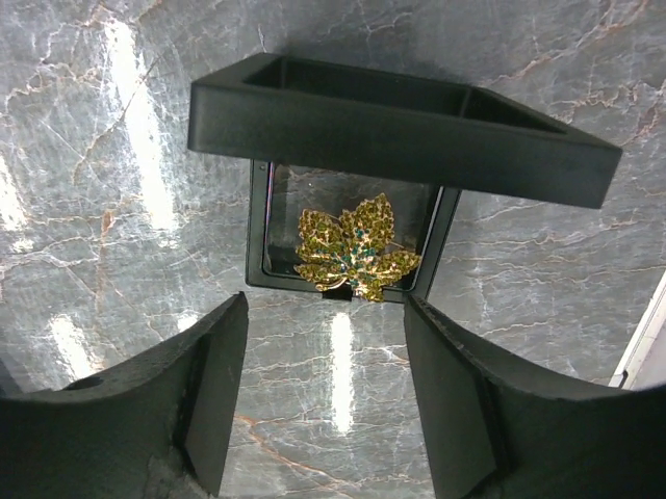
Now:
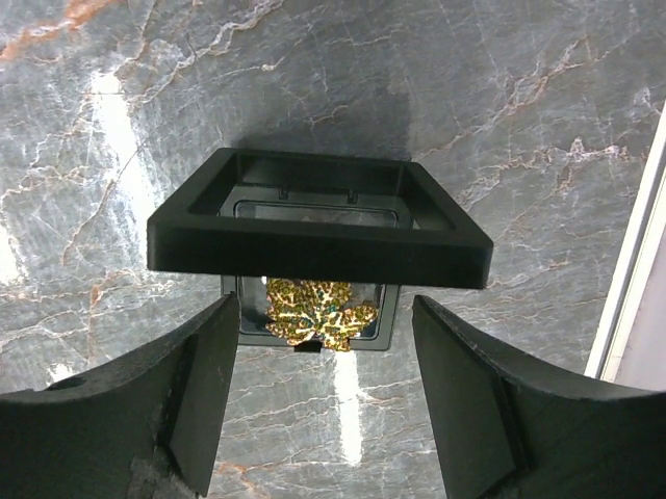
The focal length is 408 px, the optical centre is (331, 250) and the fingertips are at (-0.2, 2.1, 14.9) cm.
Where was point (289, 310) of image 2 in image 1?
[322, 250]
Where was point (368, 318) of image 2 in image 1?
[408, 266]
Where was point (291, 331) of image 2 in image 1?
[322, 274]
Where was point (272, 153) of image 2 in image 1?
[320, 63]
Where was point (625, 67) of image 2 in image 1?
out of view
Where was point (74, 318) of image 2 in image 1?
[83, 246]
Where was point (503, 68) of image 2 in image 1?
out of view
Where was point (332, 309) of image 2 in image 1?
[370, 252]
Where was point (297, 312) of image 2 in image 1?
[330, 253]
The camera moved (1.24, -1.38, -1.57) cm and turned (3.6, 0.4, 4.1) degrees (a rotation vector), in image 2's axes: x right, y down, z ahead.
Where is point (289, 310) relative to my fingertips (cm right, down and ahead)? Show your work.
Match in image 1: (322, 250)
Lens distortion: small
Without the rotation = (322, 250) rotated by (-3.6, -0.4, -4.1) degrees = (320, 276)
Parallax in y = 276 - 310 = -34 px
Pixels from centre = 276 - 250 = 26 px
Depth = (focal length * move down - pixels from centre * move ahead) / parallax = (408 * (-1.38) - 26 * (-1.57)) / (-34) = (-563.04 - (-40.82)) / (-34) = -522.22 / (-34) = 15.4 cm
Right of the camera = (x - centre x) * depth / focal length = (289 - 331) * 15.4 / 408 = -1.6 cm
Down from the camera = (y - centre y) * depth / focal length = (310 - 250) * 15.4 / 408 = 2.3 cm
Offset = (right, down, depth) - fingertips = (-1.6, 2.3, 15.4) - (-0.2, 2.1, 14.9) = (-1.4, 0.2, 0.5) cm
Would closing now pinch that exact spot? yes
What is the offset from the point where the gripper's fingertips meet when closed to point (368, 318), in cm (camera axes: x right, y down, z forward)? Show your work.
Match in image 1: (408, 266)
Lens distortion: small
Without the rotation = (408, 266) rotated by (-3.6, -0.4, -4.1) degrees = (407, 286)
Parallax in x = 407 - 368 = 39 px
Pixels from centre = 407 - 331 = 76 px
Depth = (focal length * move right - pixels from centre * move ahead) / parallax = (408 * 1.24 - 76 * (-1.57)) / 39 = (505.92 - (-119.32)) / 39 = 625.24 / 39 = 16.0 cm
Right of the camera = (x - centre x) * depth / focal length = (368 - 331) * 16.0 / 408 = 1.5 cm
Down from the camera = (y - centre y) * depth / focal length = (318 - 250) * 16.0 / 408 = 2.7 cm
Offset = (right, down, depth) - fingertips = (1.5, 2.7, 16.0) - (-0.2, 2.1, 14.9) = (1.7, 0.6, 1.1) cm
Would closing now pinch that exact spot? maybe
